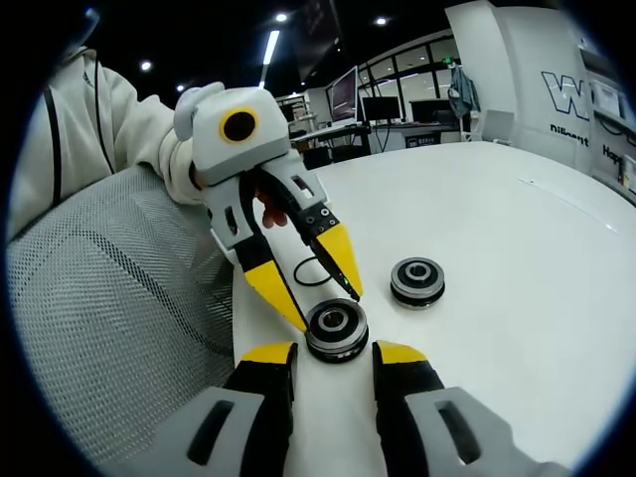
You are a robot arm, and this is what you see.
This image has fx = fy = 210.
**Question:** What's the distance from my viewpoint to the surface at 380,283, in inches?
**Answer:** 6.8 in.

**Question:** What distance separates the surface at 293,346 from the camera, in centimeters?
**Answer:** 10.4 cm.

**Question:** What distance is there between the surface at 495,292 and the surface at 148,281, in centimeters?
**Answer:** 29.0 cm.

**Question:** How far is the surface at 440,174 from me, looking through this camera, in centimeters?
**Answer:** 38.2 cm.

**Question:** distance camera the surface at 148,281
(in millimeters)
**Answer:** 130 mm.

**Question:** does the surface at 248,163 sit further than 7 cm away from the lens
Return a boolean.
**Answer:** True

